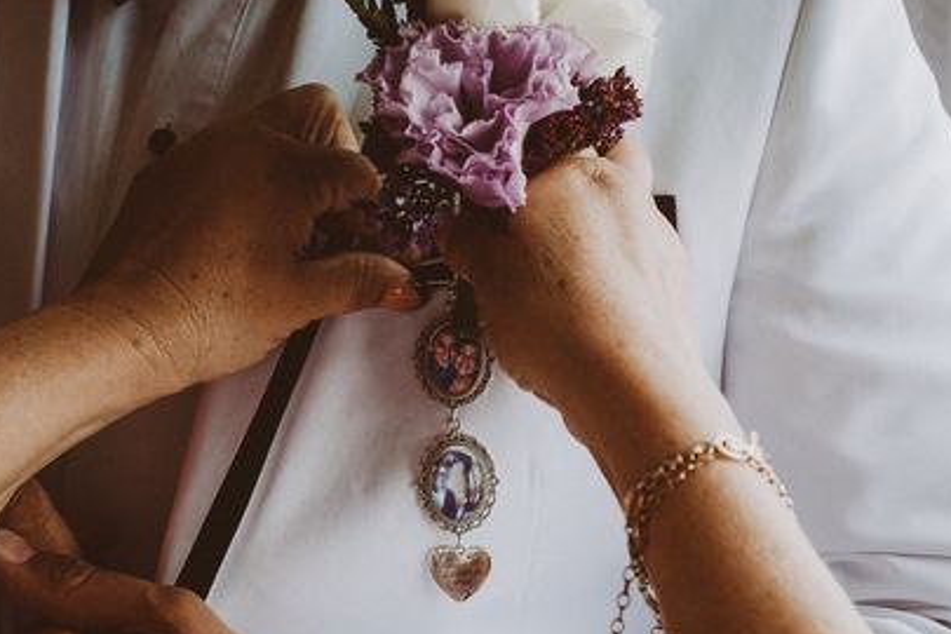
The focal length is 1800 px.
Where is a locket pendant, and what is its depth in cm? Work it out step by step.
Location: (456, 452)
Edges: (454, 287), (459, 599)
Size in pixels = sqrt((459 - 454)^2 + (599 - 287)^2) = 312 px
Real size: about 10.5 cm
Distance = focal length * real size / size in pixels = 1800 * 10.5 / 312 = 60.6 cm
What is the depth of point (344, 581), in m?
0.61
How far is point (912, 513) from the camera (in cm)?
57.3
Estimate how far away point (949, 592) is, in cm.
56.6
